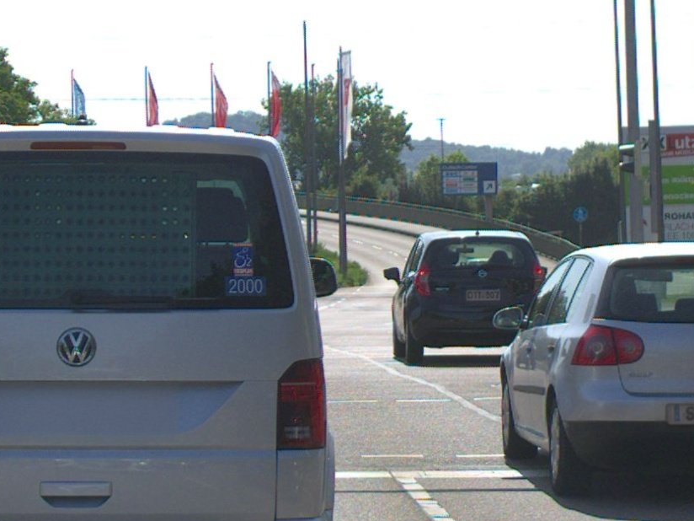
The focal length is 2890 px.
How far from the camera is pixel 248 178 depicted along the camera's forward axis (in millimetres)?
9875

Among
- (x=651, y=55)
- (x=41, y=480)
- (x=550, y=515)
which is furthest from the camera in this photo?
(x=651, y=55)

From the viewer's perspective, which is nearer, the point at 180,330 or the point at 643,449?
the point at 180,330

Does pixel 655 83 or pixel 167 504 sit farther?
pixel 655 83

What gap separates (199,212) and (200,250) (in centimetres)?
13

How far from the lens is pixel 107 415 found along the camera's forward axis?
9.86 metres

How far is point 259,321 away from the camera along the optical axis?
981cm

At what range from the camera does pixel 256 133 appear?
10.3 metres

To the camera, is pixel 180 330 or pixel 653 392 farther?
pixel 653 392

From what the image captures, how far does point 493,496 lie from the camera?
16.9m

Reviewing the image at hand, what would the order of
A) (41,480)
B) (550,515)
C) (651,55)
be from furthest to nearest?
(651,55) > (550,515) > (41,480)

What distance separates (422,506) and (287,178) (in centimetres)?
662

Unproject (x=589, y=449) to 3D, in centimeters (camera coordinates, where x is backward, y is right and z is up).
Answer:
(-1688, 141, -109)

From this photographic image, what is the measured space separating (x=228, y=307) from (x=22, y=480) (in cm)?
91

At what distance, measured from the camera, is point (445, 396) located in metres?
25.9

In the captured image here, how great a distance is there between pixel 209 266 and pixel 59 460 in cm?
83

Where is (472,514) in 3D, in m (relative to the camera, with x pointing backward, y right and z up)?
(-15.89, 0.69, -1.38)

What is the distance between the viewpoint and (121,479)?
32.1ft

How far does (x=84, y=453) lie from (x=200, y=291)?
70 centimetres

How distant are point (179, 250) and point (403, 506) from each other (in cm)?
659

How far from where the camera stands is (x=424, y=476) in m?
18.2

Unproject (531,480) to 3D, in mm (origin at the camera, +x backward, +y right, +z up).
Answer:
(-17978, 1144, -1352)

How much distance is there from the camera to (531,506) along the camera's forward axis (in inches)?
641
